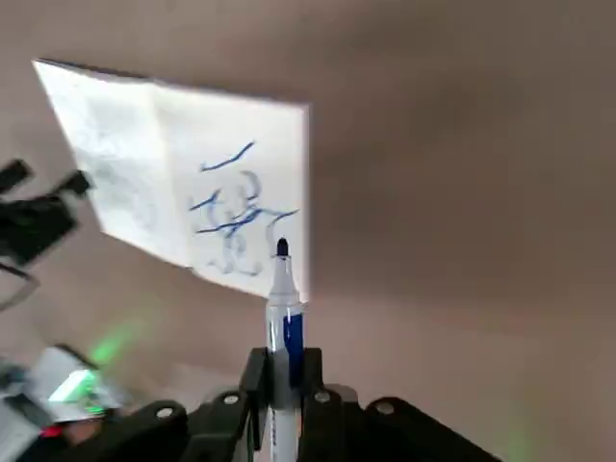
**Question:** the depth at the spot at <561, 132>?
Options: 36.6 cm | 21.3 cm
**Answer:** 21.3 cm

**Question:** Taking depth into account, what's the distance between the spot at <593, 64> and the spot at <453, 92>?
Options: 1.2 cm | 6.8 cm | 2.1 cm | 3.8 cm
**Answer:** 6.8 cm

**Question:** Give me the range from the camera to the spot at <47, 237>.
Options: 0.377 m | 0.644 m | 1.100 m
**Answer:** 0.377 m

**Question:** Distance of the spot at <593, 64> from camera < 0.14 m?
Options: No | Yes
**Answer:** No

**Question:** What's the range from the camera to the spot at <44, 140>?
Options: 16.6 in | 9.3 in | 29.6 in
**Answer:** 16.6 in

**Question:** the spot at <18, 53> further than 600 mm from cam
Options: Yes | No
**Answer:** No

